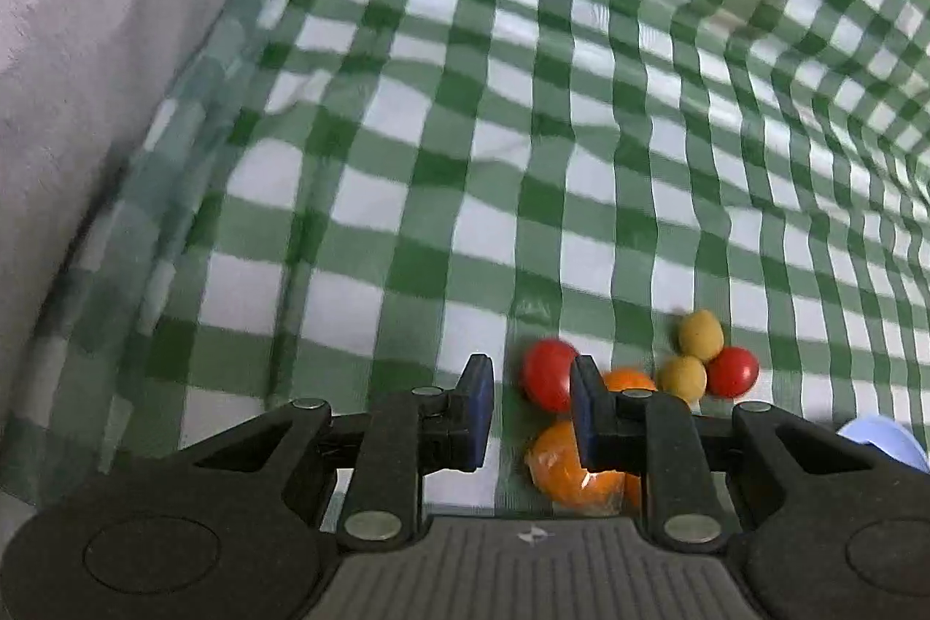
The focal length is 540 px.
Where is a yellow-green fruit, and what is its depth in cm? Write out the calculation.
Position in the image: (698, 334)
Edges: (680, 349), (720, 325)
Apparent size = √((720 - 680)² + (349 - 325)²) = 47 px
Physical size ≈ 2.6 cm
Distance from the camera = focal length × physical size / apparent size = 540 × 2.6 / 47 = 29.9 cm
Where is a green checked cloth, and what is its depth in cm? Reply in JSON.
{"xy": [621, 41], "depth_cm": 41.8}
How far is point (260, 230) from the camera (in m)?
0.22
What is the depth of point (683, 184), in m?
0.36
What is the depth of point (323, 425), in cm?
8.7
